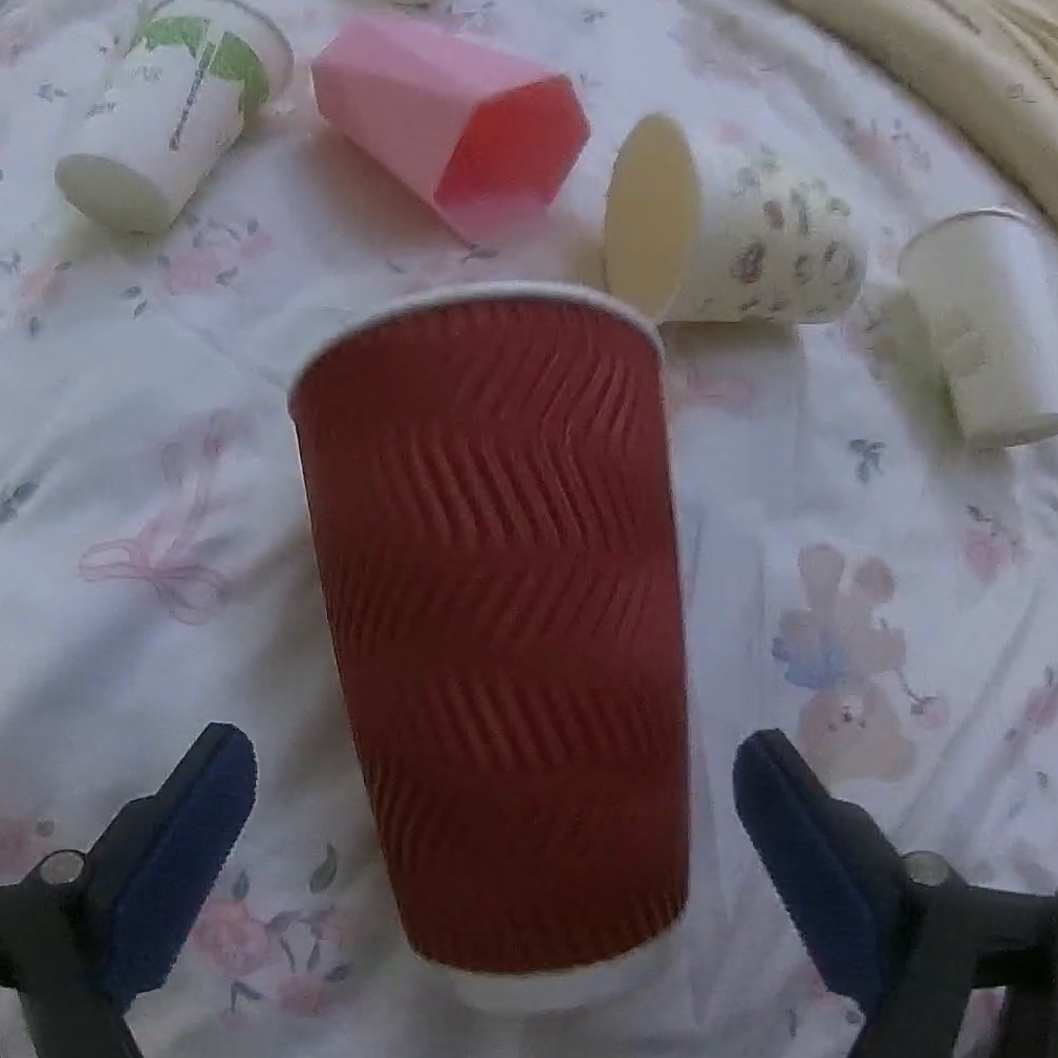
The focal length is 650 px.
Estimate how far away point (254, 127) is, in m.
0.212
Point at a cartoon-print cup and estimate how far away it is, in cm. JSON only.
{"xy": [730, 227], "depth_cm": 14.9}
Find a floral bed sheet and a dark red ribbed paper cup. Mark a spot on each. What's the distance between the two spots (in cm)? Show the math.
Floral bed sheet: at (17, 536), depth ≈ 15.9 cm
Dark red ribbed paper cup: at (499, 629), depth ≈ 10.2 cm
Gap across the image ≈ 14.8 cm
Depth gap = 15.9 − 10.2 = 5.7 cm
Distance = √(gap across the image² + depth gap²) = √(14.8² + 5.7²) = 15.9 cm
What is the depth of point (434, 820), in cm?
10.5
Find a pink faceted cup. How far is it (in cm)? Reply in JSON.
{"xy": [457, 130], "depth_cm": 15.8}
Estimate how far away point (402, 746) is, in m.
0.109
